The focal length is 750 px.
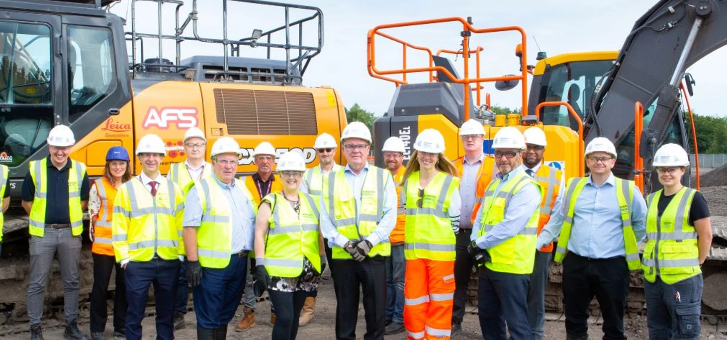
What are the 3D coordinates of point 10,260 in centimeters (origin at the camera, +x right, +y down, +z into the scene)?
(-359, 92, 744)

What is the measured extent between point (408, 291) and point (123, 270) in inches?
95.6

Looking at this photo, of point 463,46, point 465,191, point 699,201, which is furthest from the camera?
point 463,46

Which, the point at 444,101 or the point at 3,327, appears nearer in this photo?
the point at 3,327

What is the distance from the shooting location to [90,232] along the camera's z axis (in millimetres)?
6909

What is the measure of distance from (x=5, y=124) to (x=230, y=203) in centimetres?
267

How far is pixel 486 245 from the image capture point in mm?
5676

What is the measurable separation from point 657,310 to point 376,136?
414cm

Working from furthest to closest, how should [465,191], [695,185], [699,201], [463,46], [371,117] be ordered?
[371,117], [695,185], [463,46], [465,191], [699,201]

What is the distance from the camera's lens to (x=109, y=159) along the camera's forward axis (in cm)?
679

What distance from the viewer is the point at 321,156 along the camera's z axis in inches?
273

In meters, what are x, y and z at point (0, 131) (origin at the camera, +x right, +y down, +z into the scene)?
(-3.42, -0.36, 6.90)

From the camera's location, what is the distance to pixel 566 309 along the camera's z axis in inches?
245

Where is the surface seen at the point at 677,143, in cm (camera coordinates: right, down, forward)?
(387, -32, 948)

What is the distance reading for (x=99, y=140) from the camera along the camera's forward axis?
7.38 metres

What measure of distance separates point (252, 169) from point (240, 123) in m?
0.53

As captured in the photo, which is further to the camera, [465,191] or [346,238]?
[465,191]

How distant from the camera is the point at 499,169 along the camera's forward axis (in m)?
5.90

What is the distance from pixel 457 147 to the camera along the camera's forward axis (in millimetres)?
8569

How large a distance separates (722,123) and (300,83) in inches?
1930

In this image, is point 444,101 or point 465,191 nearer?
point 465,191

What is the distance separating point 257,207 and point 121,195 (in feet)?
4.47

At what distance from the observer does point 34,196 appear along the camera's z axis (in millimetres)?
6726
